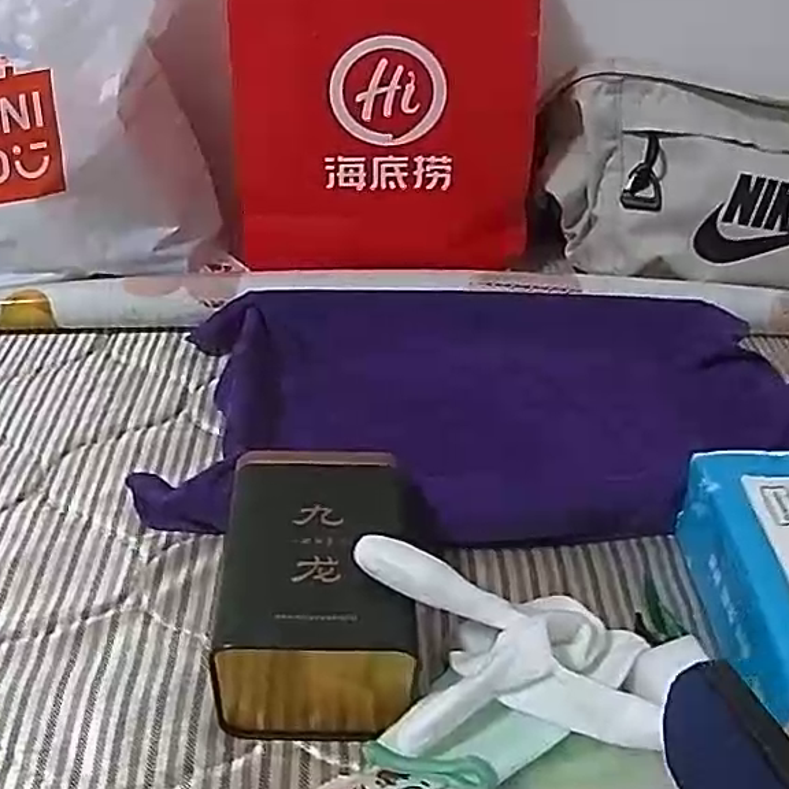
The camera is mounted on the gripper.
(1) Would recording the width of the dark tea tin located at [314, 593] in place of the width of the white Miniso plastic bag located at [33, 93] overestimate or underestimate the true width of the white Miniso plastic bag located at [33, 93]?
Solution: Underestimate.
(2) Which way, left or right, should the grey Nike bag located at [732, 189] be pushed, as seen from the camera, to bring it to the middle of the picture?
Solution: Left.
(3) Which way, right or left, should you tell someone standing behind the camera and facing the same way to turn so the grey Nike bag located at [732, 189] is straight ahead?
Solution: Right.
